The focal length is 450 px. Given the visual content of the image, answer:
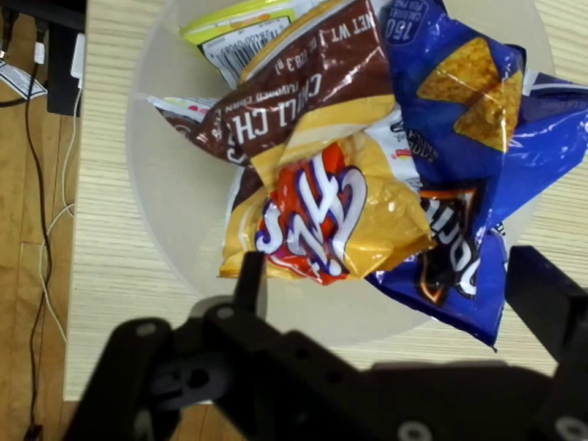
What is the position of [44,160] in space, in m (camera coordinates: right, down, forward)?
(-0.559, -0.134, 1.017)

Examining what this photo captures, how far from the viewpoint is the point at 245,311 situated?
118 mm

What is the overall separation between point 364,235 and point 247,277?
56 mm

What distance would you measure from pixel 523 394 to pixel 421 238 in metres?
0.087

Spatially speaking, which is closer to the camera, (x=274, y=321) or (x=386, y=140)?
(x=386, y=140)

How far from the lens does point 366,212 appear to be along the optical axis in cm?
17.2

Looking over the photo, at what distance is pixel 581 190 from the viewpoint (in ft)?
1.114

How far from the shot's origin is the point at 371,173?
172 millimetres

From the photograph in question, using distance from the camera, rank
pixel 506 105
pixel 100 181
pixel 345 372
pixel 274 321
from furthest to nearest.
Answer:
pixel 100 181, pixel 274 321, pixel 506 105, pixel 345 372

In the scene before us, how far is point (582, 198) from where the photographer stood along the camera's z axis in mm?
342

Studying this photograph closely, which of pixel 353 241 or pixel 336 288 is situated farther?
pixel 336 288

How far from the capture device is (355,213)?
0.173m

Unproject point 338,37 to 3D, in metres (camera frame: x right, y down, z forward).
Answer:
(0.016, -0.067, 0.165)

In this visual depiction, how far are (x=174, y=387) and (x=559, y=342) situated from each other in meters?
0.107

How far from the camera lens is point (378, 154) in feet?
0.563

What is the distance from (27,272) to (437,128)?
3.810ft

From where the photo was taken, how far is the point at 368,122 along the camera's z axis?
0.167m

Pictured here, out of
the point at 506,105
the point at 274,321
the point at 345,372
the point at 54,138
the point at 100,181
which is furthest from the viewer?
the point at 54,138

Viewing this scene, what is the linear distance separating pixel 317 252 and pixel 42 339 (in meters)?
1.209

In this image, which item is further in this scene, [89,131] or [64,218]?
[64,218]

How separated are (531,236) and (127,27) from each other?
0.317 meters

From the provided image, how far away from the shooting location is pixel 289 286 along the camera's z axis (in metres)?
0.264

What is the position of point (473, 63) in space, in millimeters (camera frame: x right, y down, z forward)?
(68, -59, 168)
